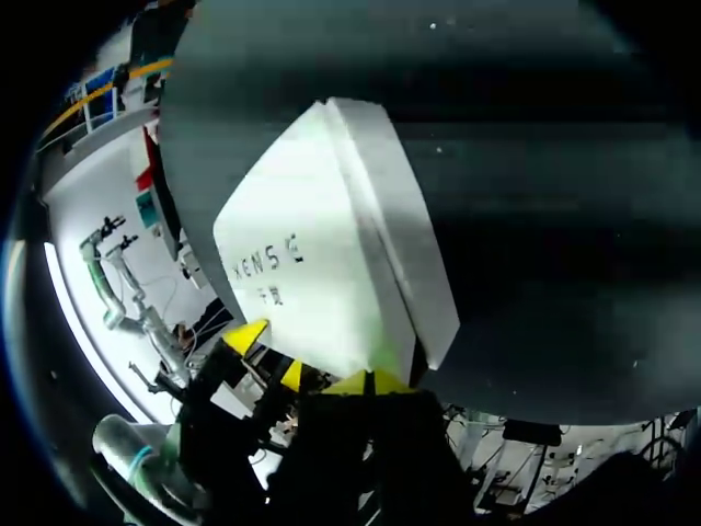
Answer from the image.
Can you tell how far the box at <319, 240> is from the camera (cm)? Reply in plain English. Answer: In this image, the depth of the box at <319, 240> is roughly 9.4cm.
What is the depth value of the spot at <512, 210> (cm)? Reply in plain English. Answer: The depth of the spot at <512, 210> is 8.8cm.
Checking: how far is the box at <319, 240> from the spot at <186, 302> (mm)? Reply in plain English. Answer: The distance of the box at <319, 240> from the spot at <186, 302> is about 3184mm.
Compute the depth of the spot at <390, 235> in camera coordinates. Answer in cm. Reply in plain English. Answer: In camera coordinates, the spot at <390, 235> has a depth of 9.1cm.
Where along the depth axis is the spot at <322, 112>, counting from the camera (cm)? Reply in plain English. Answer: In camera coordinates, the spot at <322, 112> has a depth of 7.2cm.
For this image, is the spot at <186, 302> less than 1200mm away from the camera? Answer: No
